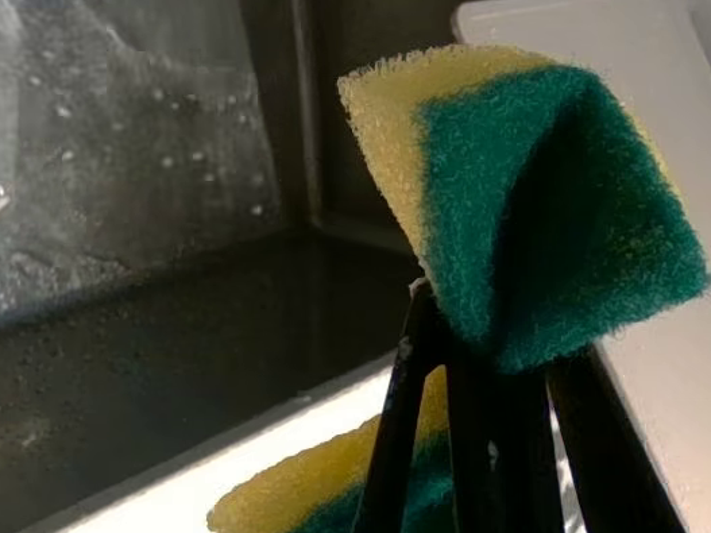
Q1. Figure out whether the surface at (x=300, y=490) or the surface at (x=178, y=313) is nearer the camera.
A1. The surface at (x=300, y=490)

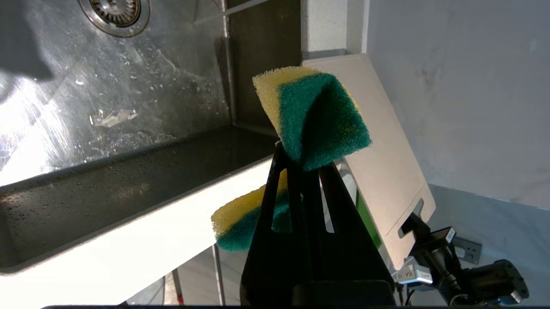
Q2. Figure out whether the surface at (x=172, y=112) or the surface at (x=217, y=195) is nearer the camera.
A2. The surface at (x=217, y=195)

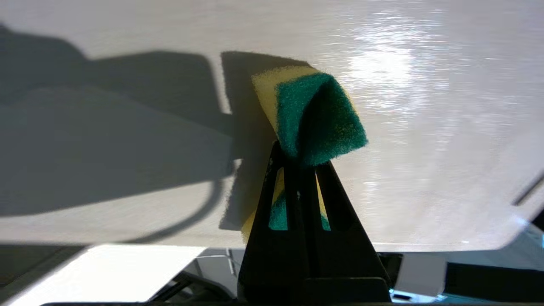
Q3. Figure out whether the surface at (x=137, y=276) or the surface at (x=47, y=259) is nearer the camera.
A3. The surface at (x=47, y=259)

